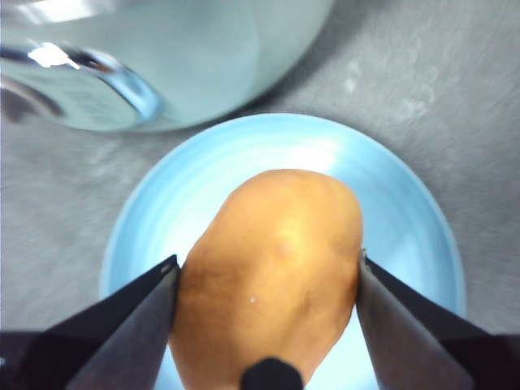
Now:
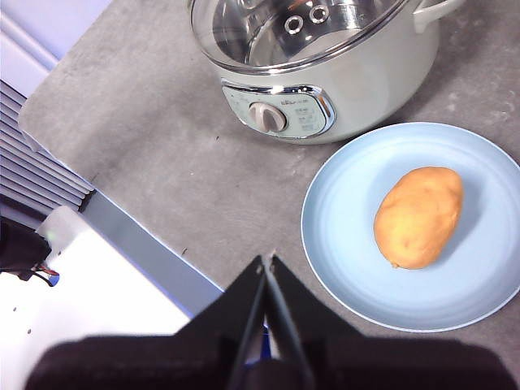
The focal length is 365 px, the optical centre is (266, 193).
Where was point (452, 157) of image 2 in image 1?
[344, 173]
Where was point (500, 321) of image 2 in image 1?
out of view
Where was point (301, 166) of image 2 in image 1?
[117, 162]
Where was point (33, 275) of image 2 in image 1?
out of view
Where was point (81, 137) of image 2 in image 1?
out of view
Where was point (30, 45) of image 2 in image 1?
out of view
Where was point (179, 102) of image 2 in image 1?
out of view
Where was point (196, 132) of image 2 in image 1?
out of view
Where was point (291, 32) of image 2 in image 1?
out of view
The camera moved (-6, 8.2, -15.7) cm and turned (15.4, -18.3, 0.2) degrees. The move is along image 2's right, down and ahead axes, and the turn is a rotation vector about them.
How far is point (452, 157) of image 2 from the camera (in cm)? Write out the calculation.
In image 1: (344, 173)
Lens distortion: small
Without the rotation = (344, 173) rotated by (-15.4, 18.3, -0.2) degrees = (484, 277)
Shift in y = 277 − 157 = 120 px
Pixels from centre = 277 − 193 = 84 px
Depth = (focal length × move down − pixels from centre × move ahead) / shift = (365 × 8.2 − 84 × (-15.7)) / 120 = (2993 − (-1318.8)) / 120 = 4311.8 / 120 = 35.9 cm
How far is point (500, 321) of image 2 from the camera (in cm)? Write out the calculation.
In image 1: out of view, so can't triangulate
Depth ≈ 29.2 cm
